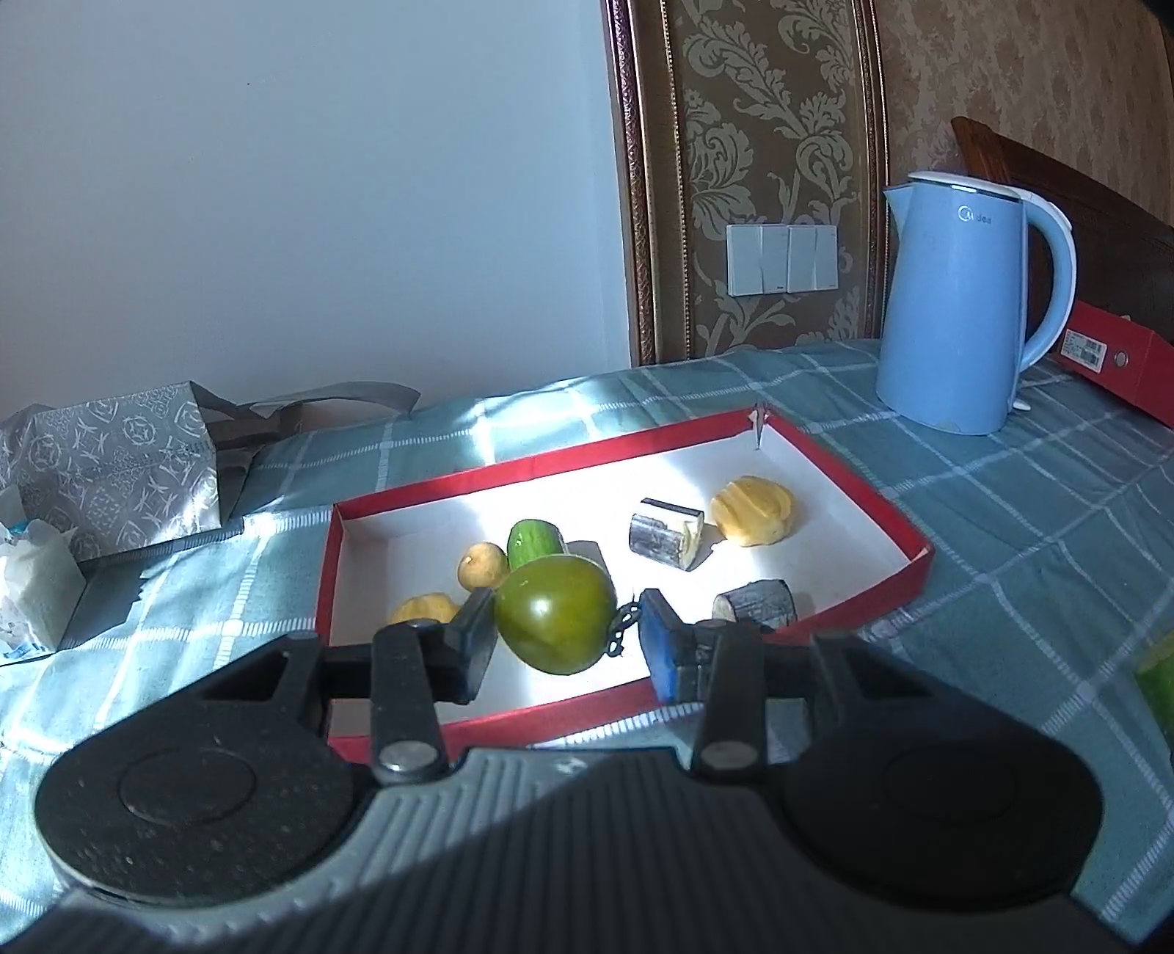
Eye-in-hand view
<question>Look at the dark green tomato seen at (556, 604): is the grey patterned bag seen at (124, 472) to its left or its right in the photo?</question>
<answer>left</answer>
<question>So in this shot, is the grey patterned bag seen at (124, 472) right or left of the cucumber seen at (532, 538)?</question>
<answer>left</answer>
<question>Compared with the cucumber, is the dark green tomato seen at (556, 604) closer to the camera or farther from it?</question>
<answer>closer</answer>
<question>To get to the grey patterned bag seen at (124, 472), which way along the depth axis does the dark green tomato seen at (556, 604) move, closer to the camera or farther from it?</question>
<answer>farther</answer>
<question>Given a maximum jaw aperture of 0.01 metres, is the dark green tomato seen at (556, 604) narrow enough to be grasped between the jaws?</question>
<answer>no</answer>
